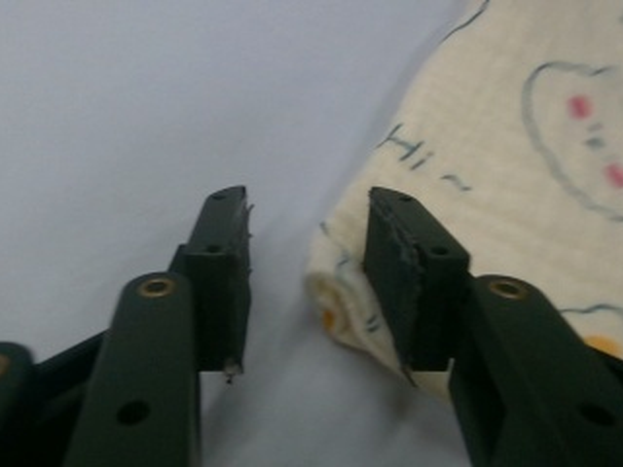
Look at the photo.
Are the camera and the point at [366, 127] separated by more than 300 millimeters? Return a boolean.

false

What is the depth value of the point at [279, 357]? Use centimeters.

about 10.6 centimeters

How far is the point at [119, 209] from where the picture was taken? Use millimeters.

about 120 millimeters

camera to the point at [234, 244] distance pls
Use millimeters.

about 82 millimeters

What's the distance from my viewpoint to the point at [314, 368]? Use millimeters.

about 106 millimeters

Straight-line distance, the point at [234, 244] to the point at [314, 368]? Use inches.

about 1.7 inches

